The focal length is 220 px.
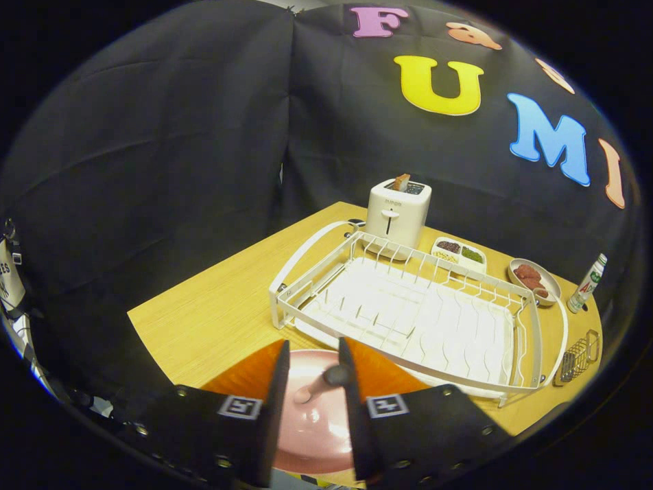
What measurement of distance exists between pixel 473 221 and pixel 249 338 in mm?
771

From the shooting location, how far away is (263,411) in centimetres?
5.8

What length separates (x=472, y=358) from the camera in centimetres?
23.8

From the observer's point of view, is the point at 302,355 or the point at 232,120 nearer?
the point at 302,355

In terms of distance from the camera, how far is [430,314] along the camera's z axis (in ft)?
1.097

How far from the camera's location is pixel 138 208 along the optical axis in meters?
0.506

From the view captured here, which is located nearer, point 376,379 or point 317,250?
point 376,379

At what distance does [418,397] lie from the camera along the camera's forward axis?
0.062m

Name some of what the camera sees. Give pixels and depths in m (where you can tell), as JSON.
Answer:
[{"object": "pink plate", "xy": [315, 430]}, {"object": "white dish rack", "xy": [414, 305], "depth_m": 0.356}, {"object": "white toaster", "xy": [400, 211], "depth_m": 0.435}, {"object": "orange mat", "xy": [380, 375], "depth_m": 0.092}, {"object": "bottle", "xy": [586, 285]}, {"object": "pink spoon", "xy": [318, 385]}]

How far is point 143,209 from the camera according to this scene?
523 millimetres

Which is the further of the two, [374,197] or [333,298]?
[374,197]

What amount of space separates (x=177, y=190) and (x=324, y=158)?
0.574 metres

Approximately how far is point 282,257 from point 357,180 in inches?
19.99

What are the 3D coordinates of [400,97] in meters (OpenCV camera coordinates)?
(0.270, -0.603, 0.602)

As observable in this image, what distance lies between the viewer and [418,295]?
15.04 inches

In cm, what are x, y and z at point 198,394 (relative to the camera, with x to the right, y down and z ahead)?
(-5.0, 6.8, 5.9)

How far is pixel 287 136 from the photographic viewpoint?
0.875 metres

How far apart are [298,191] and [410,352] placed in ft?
2.885
